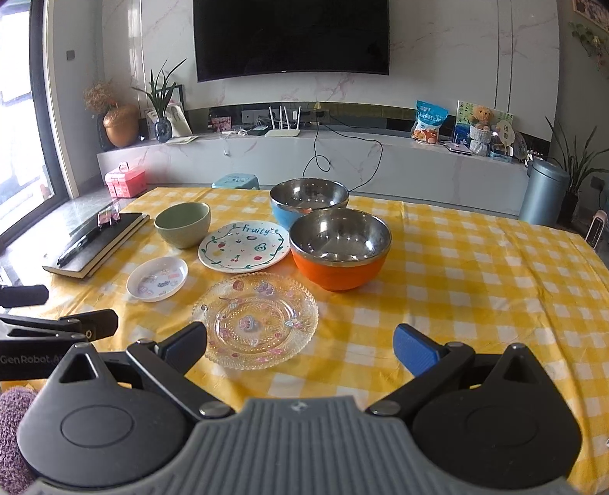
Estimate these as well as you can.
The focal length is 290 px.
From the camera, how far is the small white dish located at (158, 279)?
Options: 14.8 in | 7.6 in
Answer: 14.8 in
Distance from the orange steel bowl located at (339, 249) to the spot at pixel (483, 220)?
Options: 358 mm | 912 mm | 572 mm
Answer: 358 mm
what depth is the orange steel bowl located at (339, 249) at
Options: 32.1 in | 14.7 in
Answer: 14.7 in
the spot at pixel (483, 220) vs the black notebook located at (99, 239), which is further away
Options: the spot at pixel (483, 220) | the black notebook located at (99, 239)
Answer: the spot at pixel (483, 220)
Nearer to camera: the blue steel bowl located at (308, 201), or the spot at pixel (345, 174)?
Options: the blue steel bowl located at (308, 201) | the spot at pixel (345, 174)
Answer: the blue steel bowl located at (308, 201)
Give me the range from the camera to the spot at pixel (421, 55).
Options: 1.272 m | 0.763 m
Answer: 1.272 m
